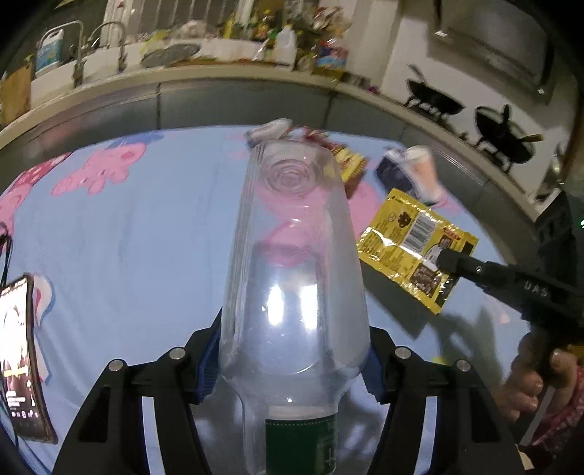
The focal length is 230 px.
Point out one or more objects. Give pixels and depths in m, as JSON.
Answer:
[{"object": "blue cartoon tablecloth", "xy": [146, 238], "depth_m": 0.186}]

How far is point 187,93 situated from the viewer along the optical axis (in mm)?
503

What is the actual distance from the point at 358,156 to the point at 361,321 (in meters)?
0.341

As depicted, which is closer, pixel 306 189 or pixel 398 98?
pixel 306 189

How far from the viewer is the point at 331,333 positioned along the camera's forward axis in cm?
7.2

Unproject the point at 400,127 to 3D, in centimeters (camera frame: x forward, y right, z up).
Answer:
(70.6, 44.0, 48.6)

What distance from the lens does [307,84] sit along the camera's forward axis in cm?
74.3

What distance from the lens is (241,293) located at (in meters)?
0.078

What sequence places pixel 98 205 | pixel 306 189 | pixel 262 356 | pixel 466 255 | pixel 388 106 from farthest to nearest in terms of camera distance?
1. pixel 388 106
2. pixel 98 205
3. pixel 466 255
4. pixel 306 189
5. pixel 262 356

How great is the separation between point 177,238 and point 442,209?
17.81 inches

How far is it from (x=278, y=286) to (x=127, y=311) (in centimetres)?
14.0

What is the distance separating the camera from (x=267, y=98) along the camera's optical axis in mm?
696

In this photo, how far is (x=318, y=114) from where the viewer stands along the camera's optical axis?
0.901m

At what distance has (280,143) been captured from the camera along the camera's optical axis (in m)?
0.128

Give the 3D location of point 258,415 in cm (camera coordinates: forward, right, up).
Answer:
(6.1, -1.0, -5.7)

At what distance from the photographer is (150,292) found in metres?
0.154

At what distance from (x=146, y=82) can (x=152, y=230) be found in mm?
550

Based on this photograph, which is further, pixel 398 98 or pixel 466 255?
pixel 398 98
